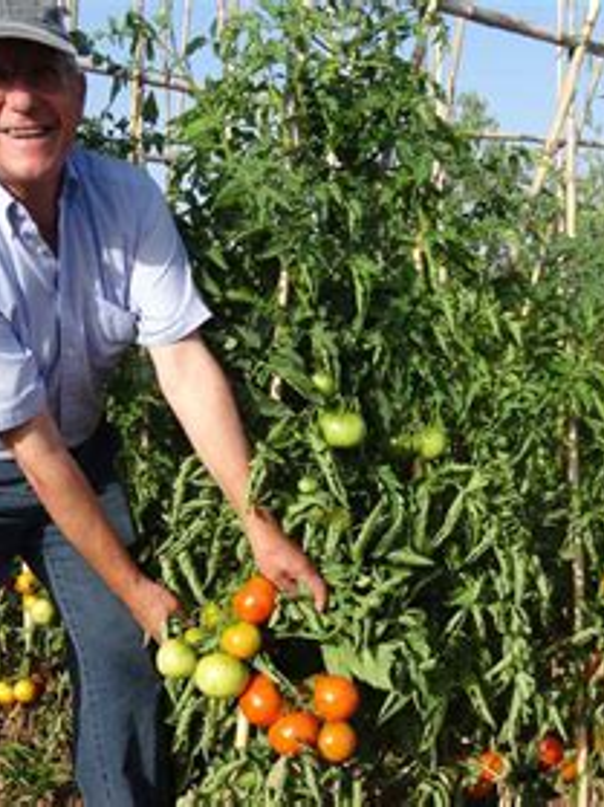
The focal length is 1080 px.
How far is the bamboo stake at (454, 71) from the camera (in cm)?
254.3
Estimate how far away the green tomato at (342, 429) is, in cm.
209.8
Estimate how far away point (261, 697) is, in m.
2.057
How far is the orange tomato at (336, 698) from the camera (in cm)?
204.1
